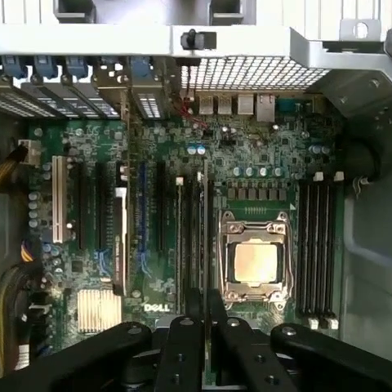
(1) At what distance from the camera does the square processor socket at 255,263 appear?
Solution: 32.6 centimetres
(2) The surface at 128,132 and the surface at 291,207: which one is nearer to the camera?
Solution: the surface at 128,132
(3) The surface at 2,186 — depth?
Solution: 26.0 centimetres
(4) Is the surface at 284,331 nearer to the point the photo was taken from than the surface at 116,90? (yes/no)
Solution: yes
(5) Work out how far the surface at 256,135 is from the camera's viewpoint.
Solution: 32.6 centimetres
